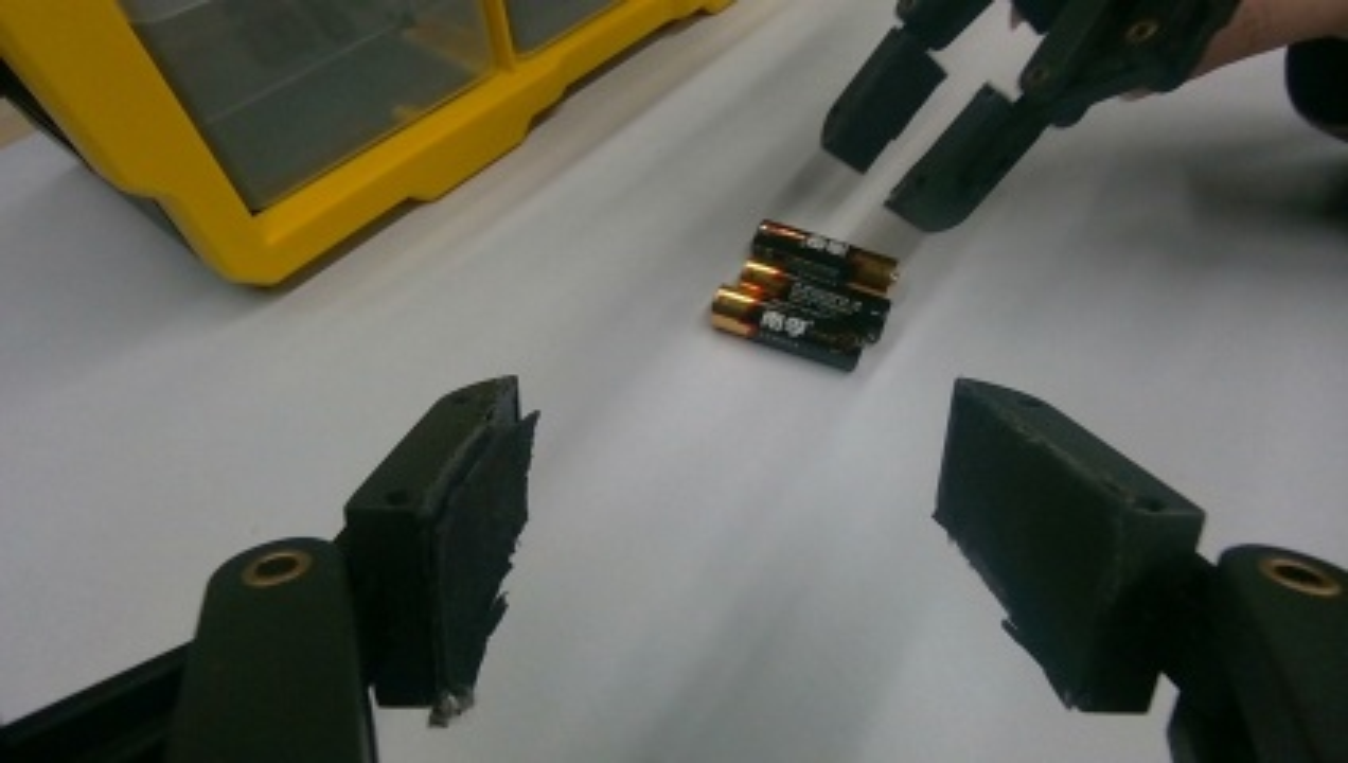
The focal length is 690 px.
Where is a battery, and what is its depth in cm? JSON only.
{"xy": [780, 325], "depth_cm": 21.8}
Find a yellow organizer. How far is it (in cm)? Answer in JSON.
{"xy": [278, 116], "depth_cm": 21.9}
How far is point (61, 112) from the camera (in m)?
0.172
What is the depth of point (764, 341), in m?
0.224
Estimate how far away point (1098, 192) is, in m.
0.271
